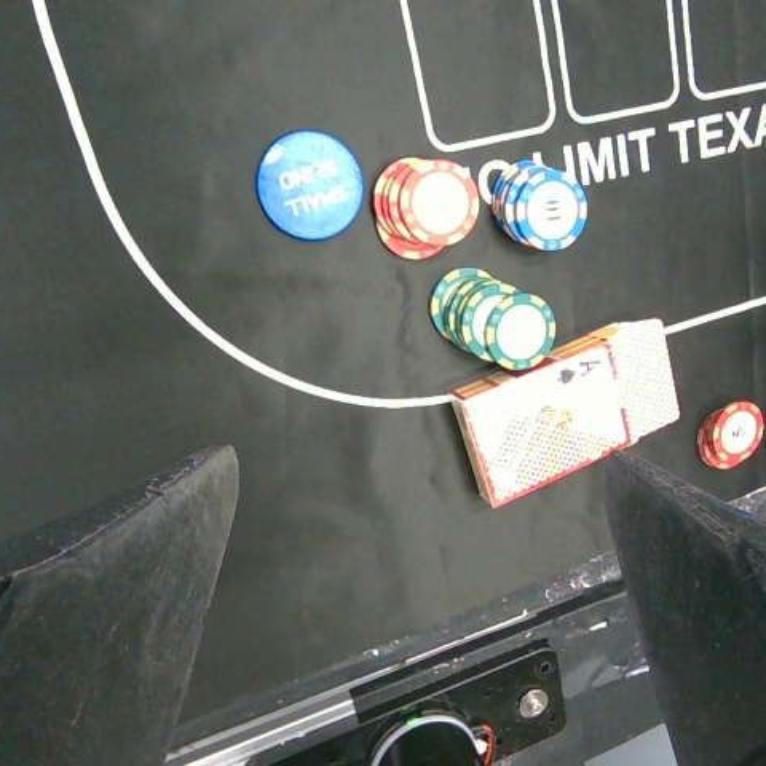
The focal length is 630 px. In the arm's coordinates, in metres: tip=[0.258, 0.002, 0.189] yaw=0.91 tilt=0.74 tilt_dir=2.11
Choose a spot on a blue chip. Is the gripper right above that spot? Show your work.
Blue chip: at (308, 182)
Going straight down, the gripper lands at: (309, 359)
Offset right in the image ≈ 0.000 m
Offset up in the image ≈ 0.083 m
Image right, in the arm's axes = (cos(yaw), sin(yaw)) = (cos(0.91), sin(0.91)) = (0.614, 0.790)
Image up, in the arm's axes = (-sin(yaw), cos(yaw)) = (-0.790, 0.614)
Move = offset right × image right + offset up × image up = 0.000 × (0.614, 0.790) + 0.083 × (-0.790, 0.614) = (-0.066, 0.051) m
New position = tip + move = (0.258, 0.002) + (-0.066, 0.051) = (0.192, 0.053) m
Distance to move = √((-0.066)² + 0.051²) = 0.083 m
Lined up (within 0.02 m)? 0.083 ≥ 0.02, so no
